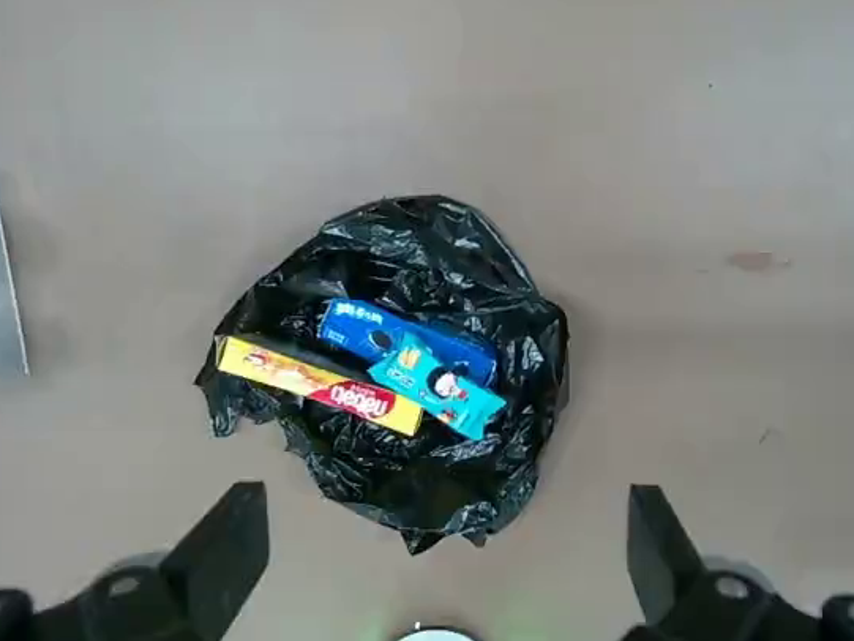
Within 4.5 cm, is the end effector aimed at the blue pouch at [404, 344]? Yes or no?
no
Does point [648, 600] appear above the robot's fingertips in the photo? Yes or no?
No.
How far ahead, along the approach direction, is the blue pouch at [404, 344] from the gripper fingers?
Roughly 42.7 cm ahead of the tips.
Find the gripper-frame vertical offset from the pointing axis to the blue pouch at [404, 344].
Go 5.1 cm down.
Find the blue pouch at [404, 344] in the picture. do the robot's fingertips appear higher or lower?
The robot's fingertips are lower in the picture.
